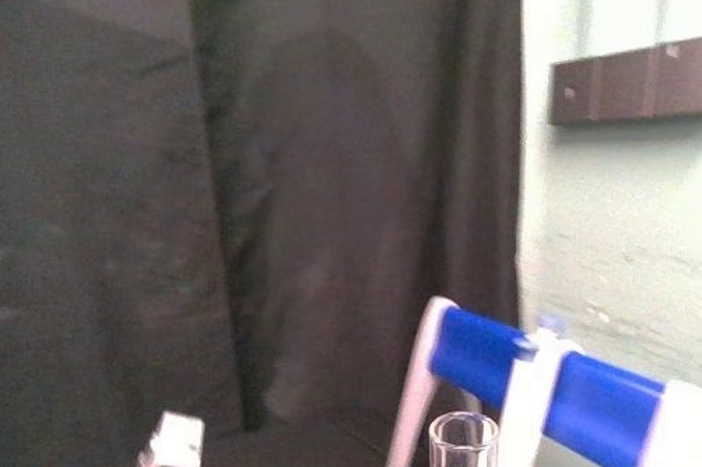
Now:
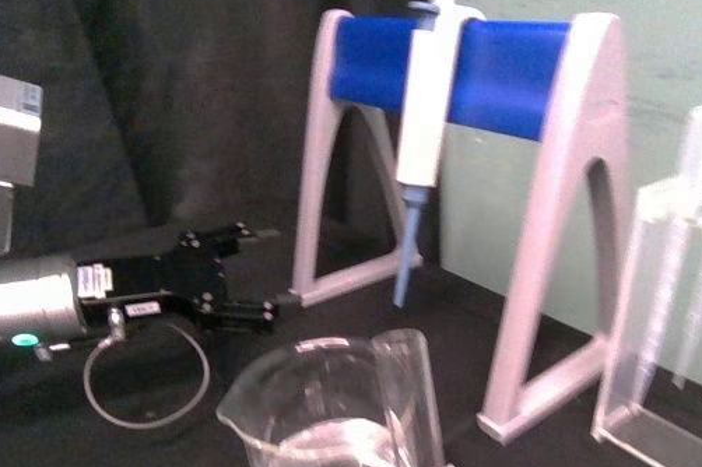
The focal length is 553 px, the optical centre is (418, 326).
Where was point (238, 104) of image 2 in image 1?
[340, 328]
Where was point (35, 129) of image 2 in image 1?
[193, 465]
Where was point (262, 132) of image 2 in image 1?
[357, 351]
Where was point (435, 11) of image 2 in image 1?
[535, 349]
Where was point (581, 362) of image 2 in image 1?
out of view
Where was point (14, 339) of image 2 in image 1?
out of view
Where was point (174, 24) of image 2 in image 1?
[297, 266]
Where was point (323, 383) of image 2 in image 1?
out of view
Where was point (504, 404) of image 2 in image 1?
out of view
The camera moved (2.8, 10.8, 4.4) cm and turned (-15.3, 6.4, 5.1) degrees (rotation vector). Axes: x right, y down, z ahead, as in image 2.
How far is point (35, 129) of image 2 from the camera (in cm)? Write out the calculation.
Match in image 1: (193, 465)
Lens distortion: small
Corrected for the turn = (193, 465) rotated by (15.3, -6.4, -5.1) degrees = (134, 340)
Parallax in y = 340 - 129 = 211 px
Pixels from centre = 340 - 326 = 14 px
Depth = (focal length · move down - pixels from centre · move ahead) / parallax = (553 · 10.8 - 14 · 4.4) / 211 = (5972.4 - 61.6) / 211 = 5910.8 / 211 = 28.0 cm
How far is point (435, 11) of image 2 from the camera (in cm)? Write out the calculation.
Match in image 1: (535, 349)
Lens distortion: small
Corrected for the turn = (535, 349) rotated by (15.3, -6.4, -5.1) degrees = (469, 192)
Parallax in y = 192 - 11 = 181 px
Pixels from centre = 192 - 326 = -134 px
Depth = (focal length · move down - pixels from centre · move ahead) / parallax = (553 · 10.8 - (-134) · 4.4) / 181 = (5972.4 - (-589.6)) / 181 = 6562 / 181 = 36.3 cm
